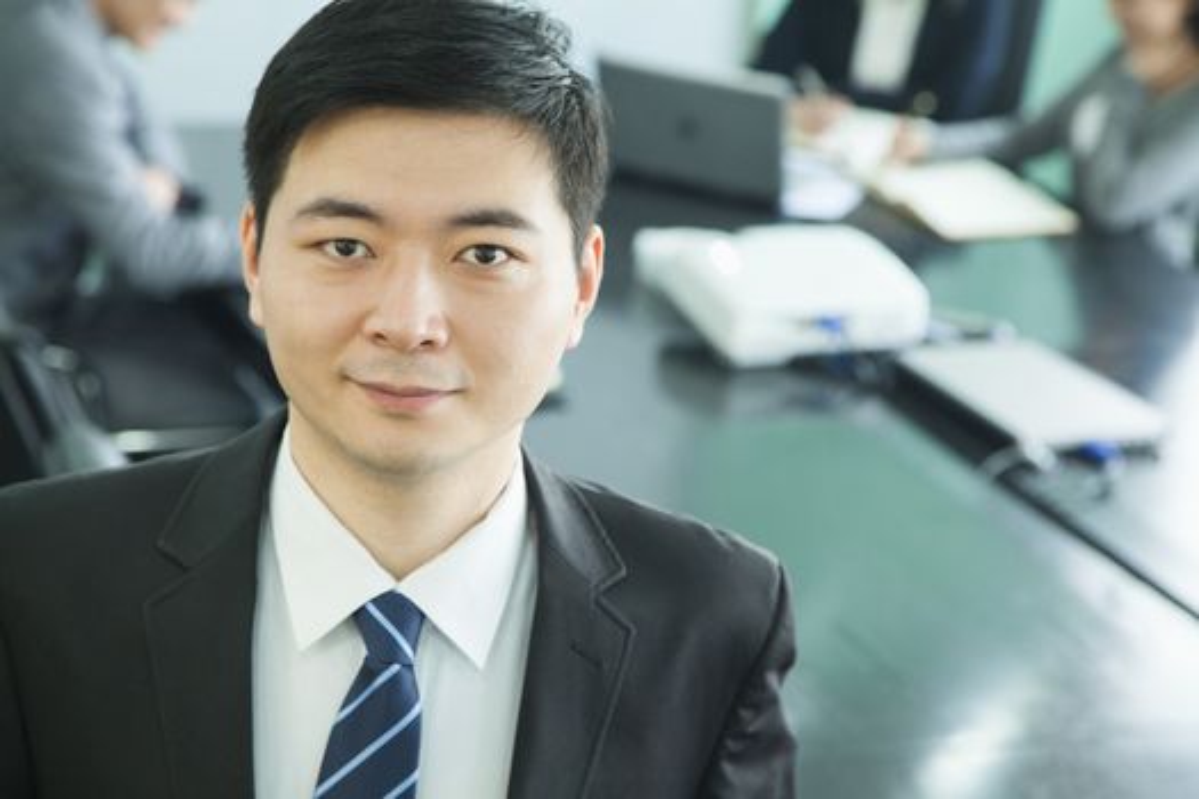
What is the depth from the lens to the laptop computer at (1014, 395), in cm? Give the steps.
Edge pixels: (897, 357), (1165, 430)
Actual size parallel to the image plane ≈ 39.0 cm
Size in the image = √((1165 − 897)² + (430 − 357)²) = 278 px
Focal length ≈ 1470 px
Depth = focal length × actual size ÷ size in the image = 1470 × 39.0 ÷ 278 = 206.2 cm
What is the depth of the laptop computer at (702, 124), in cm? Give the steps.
Edge pixels: (608, 132), (784, 132)
Actual size parallel to the image plane ≈ 34.1 cm
Size in the image = 784 − 608 = 176 px
Depth = focal length × actual size ÷ size in the image = 1470 × 34.1 ÷ 176 = 284.8 cm
